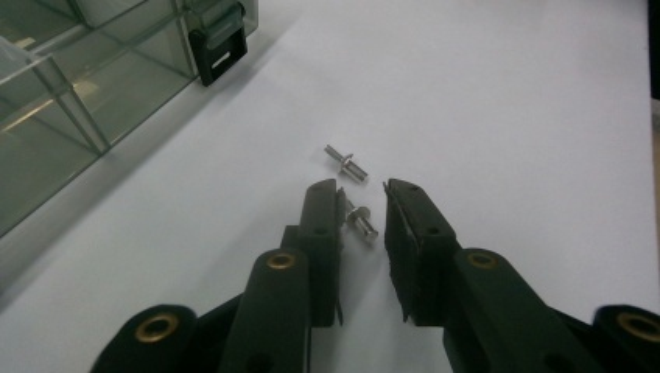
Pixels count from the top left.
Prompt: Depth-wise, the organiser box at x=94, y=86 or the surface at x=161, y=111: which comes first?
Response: the organiser box at x=94, y=86

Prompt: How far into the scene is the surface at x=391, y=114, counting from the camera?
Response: roughly 15.2 cm

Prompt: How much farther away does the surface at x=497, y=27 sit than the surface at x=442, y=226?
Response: roughly 13.1 cm

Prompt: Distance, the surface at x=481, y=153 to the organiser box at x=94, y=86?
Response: roughly 14.6 cm

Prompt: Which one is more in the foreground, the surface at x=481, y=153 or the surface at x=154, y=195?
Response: the surface at x=154, y=195

